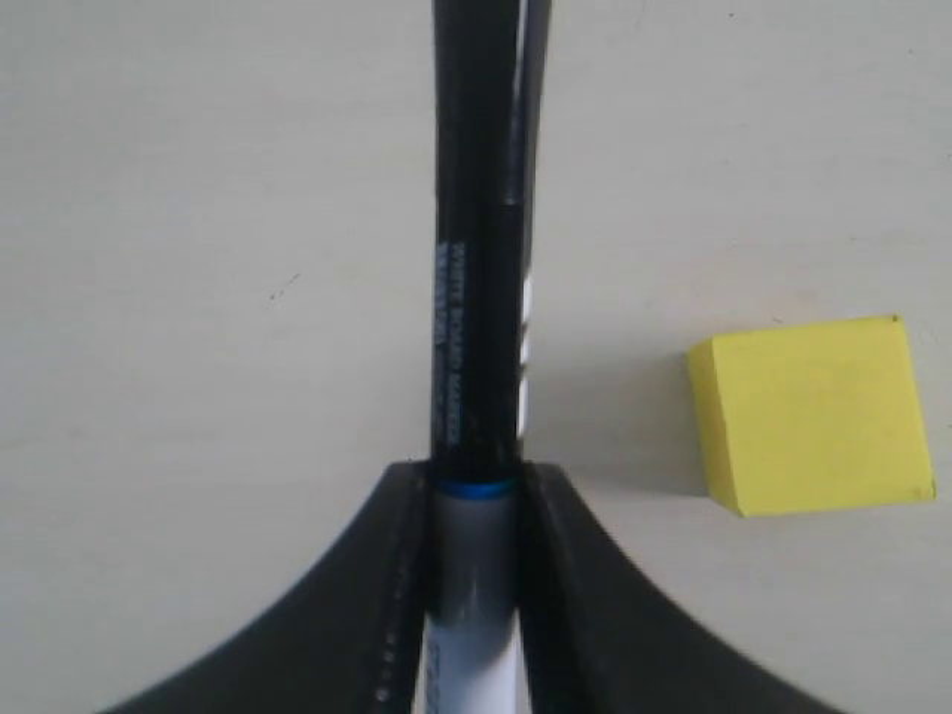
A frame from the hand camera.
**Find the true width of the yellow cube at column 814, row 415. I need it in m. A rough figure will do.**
around 0.08 meters

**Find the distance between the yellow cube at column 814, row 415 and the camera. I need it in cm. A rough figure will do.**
around 24 centimeters

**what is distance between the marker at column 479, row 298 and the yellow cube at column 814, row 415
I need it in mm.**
around 186 millimeters

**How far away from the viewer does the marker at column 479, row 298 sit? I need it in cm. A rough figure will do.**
around 10 centimeters

